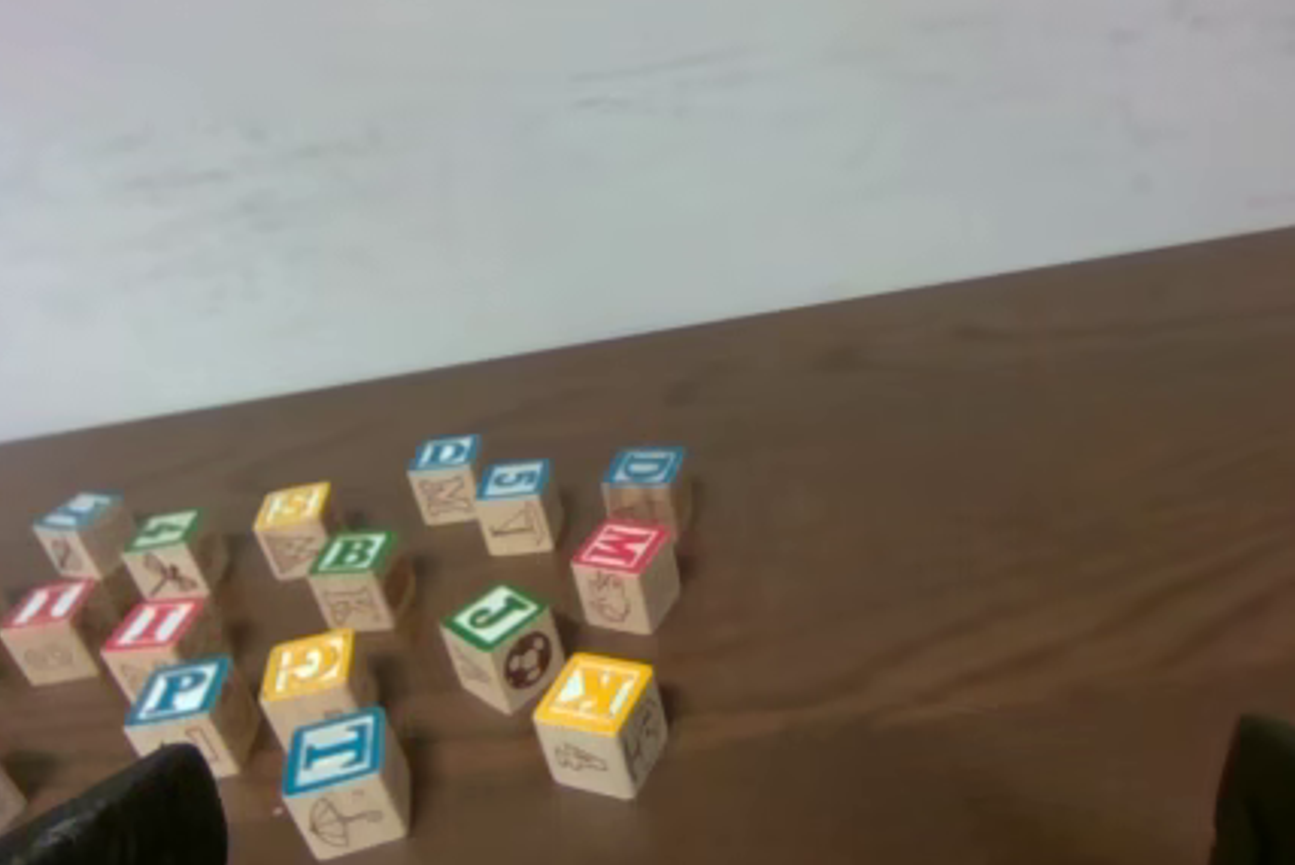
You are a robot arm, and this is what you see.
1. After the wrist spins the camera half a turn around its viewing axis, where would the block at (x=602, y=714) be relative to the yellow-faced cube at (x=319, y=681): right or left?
Left.
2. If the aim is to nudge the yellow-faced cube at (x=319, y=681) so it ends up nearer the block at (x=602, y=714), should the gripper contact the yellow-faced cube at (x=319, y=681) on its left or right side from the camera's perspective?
Left.
